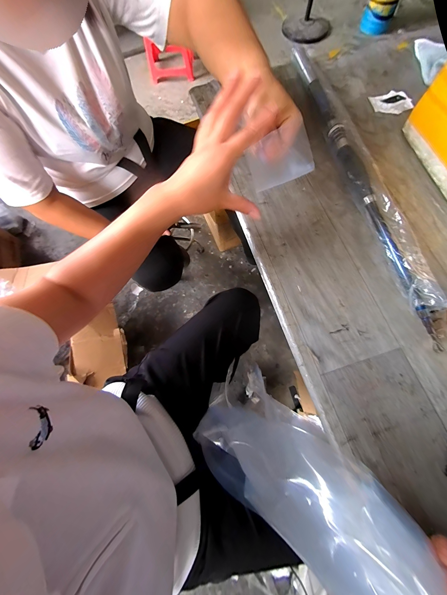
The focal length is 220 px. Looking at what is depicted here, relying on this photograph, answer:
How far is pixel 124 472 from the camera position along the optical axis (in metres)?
0.258

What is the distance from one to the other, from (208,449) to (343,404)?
29.0cm

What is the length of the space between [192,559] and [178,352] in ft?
1.104

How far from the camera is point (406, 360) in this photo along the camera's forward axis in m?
0.290

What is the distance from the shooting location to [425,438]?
0.853ft

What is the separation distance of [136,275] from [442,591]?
2.277ft

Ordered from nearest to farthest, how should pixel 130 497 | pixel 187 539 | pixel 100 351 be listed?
pixel 130 497
pixel 187 539
pixel 100 351

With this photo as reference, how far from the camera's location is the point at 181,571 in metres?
0.344

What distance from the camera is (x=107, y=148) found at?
18.97 inches

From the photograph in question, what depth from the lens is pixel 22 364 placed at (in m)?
0.200

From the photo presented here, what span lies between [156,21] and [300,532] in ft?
2.546

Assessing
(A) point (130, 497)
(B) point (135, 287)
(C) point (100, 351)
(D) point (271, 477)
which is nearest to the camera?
(A) point (130, 497)

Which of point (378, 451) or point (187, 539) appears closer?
point (378, 451)

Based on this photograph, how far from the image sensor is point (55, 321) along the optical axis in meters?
0.270

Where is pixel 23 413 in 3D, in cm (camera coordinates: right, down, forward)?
(-17.6, 10.2, 19.3)

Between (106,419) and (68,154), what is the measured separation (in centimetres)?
51.0

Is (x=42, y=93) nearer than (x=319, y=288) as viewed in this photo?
No

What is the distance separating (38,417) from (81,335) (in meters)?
0.681

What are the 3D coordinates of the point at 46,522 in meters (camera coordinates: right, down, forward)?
(-0.136, 0.174, 0.169)

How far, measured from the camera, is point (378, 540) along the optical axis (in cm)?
19.4

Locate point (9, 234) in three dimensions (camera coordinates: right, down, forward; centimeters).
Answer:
(-115.4, -34.2, 118.2)

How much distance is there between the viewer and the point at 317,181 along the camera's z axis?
38.1 cm

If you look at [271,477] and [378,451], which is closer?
[378,451]
